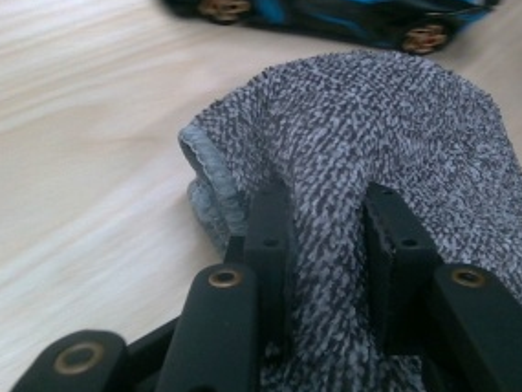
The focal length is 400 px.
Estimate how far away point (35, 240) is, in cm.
11.2
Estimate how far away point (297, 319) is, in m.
0.074
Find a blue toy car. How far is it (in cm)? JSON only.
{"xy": [389, 10], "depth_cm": 16.2}
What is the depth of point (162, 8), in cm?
15.7
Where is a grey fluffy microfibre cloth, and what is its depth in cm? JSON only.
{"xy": [347, 121], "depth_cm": 8.7}
